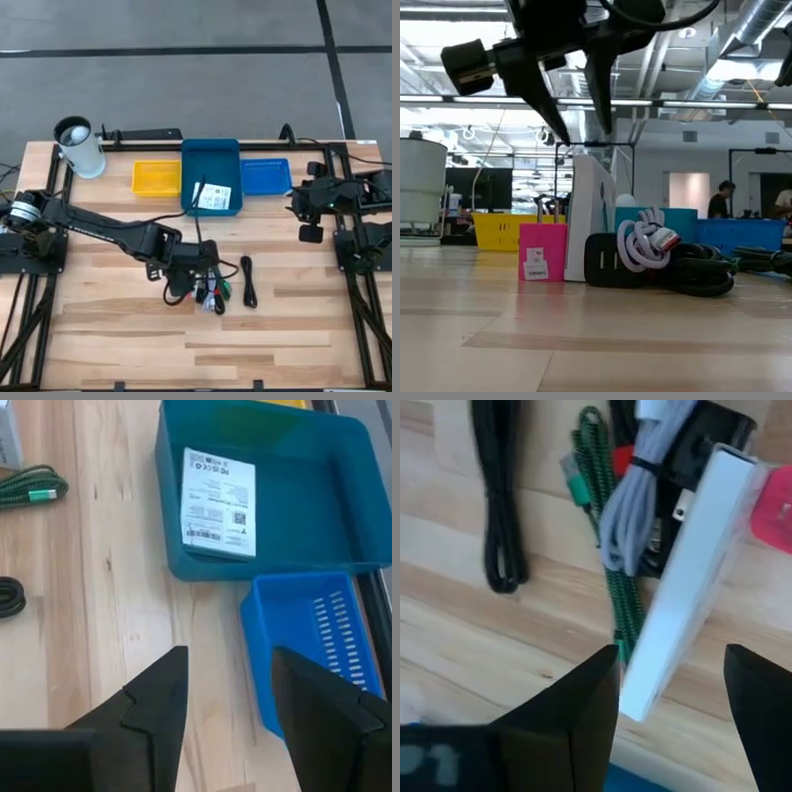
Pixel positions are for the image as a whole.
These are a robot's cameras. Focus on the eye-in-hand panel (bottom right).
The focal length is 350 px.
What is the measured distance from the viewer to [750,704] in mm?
83

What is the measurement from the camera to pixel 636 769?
286 mm

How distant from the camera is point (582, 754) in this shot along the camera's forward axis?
0.065 meters

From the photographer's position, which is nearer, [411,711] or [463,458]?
[463,458]

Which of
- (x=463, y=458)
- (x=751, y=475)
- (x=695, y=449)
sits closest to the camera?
(x=751, y=475)

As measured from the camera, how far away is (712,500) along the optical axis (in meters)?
0.113

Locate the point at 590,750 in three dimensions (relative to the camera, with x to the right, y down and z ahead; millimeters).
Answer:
(-1, 31, 70)

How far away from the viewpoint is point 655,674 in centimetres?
14.5

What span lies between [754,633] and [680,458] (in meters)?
0.112

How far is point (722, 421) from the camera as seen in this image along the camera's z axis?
0.496 ft

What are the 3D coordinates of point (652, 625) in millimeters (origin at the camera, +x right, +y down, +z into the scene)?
(23, 11, 138)

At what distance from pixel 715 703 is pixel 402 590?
11.90 inches

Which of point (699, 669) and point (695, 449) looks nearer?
point (695, 449)

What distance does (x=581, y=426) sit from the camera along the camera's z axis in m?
0.202

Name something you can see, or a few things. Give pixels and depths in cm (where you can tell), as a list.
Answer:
- grey-white bundled cable [643, 466]
- white box [685, 579]: 12.5 cm
- green braided cable [620, 590]

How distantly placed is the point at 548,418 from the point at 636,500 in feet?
0.323

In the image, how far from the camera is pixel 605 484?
0.203 metres

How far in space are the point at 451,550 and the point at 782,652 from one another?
0.865ft
